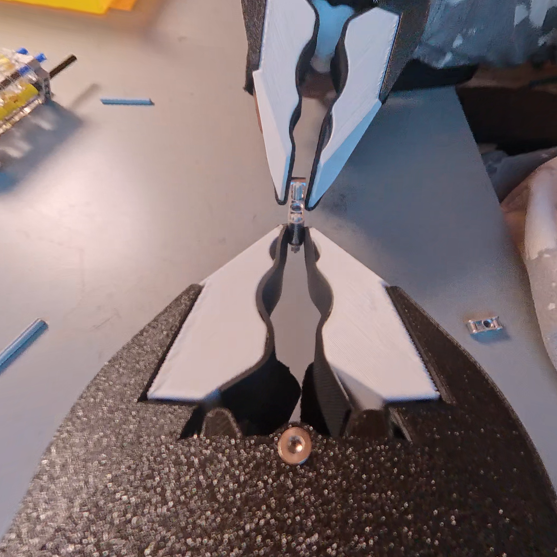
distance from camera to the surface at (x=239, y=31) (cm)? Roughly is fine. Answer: 30 centimetres
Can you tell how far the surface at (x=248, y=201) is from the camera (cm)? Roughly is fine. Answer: 22 centimetres
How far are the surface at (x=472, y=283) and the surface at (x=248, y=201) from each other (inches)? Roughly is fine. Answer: 7 inches
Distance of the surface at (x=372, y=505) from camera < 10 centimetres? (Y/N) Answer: Y
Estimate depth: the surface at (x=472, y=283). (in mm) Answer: 196 millimetres
